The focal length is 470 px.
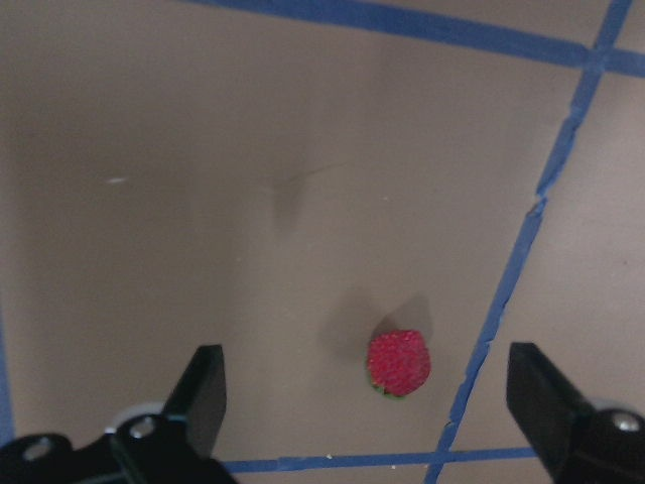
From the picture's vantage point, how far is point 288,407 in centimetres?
25.9

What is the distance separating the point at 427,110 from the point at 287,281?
0.099 m

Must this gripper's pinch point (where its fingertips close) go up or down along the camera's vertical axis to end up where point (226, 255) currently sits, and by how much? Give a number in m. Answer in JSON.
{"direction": "up", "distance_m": 0.032}

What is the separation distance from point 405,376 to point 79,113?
0.178m

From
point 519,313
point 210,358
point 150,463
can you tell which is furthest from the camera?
point 519,313

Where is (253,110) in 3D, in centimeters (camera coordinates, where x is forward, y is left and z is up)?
(18.3, 3.0, 5.1)

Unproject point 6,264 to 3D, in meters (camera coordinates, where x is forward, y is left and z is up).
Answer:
(0.194, 0.134, -0.010)

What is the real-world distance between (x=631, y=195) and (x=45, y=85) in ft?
0.863

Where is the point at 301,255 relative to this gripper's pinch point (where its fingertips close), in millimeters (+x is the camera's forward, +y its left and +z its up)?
(57, 25, 32)

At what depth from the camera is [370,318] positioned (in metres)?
0.240

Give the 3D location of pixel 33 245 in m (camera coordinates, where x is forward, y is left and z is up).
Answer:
(0.192, 0.122, -0.002)

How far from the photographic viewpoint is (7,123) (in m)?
0.170

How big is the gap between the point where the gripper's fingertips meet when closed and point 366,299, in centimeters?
7.6

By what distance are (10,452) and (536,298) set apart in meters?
0.240

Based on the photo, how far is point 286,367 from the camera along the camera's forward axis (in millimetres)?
245

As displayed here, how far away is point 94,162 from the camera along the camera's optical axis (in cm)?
18.2

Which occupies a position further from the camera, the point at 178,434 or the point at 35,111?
the point at 35,111

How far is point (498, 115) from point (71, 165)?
17.5 cm

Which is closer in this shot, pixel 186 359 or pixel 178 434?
pixel 178 434

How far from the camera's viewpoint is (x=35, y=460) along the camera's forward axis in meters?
0.089

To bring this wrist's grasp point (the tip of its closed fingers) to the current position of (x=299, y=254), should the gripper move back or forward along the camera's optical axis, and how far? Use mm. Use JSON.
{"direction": "forward", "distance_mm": 57}

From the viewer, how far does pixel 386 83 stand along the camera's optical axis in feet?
0.616

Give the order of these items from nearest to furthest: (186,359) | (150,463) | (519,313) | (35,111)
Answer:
(150,463) < (35,111) < (186,359) < (519,313)

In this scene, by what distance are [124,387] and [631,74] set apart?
276 millimetres

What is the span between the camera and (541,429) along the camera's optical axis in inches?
4.72

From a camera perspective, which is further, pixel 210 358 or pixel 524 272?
pixel 524 272

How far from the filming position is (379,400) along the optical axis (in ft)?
0.882
